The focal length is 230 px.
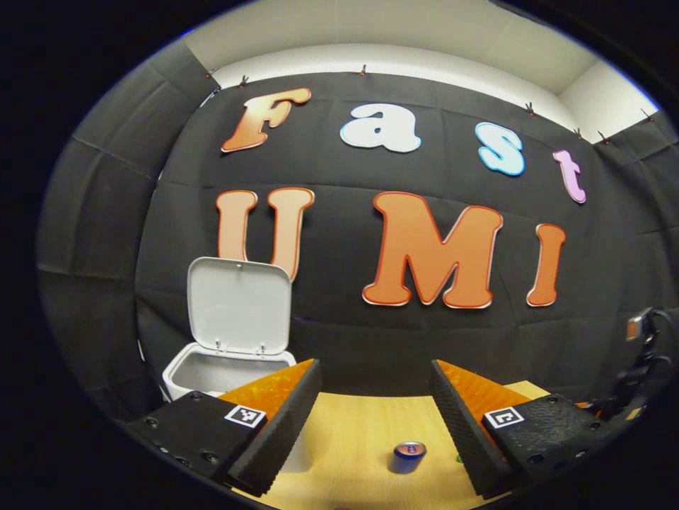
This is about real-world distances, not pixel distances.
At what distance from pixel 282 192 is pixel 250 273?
308mm

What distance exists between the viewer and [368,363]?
60.2 cm

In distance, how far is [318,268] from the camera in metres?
0.618

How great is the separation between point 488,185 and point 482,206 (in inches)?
3.63

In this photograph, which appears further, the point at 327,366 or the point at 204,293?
the point at 327,366

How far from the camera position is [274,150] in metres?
0.663

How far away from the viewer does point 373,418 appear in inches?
19.02

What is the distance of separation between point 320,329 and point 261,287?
0.258 m

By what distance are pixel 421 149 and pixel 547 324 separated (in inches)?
31.69

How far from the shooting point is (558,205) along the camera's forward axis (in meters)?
0.499

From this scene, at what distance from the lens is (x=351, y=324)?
1.990ft

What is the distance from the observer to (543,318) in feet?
1.663

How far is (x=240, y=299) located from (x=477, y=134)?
0.879 meters

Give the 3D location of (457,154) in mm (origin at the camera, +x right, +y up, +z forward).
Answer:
(350, 361, 566)

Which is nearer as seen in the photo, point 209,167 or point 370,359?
point 370,359

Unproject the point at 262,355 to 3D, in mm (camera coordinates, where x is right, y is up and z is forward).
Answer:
(-183, -253, 450)

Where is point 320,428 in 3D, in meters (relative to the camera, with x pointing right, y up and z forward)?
(-0.077, -0.519, 0.435)

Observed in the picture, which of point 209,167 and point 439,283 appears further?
point 209,167

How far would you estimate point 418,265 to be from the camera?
568 millimetres

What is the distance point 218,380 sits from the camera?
41.1cm

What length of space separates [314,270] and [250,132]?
0.633 metres
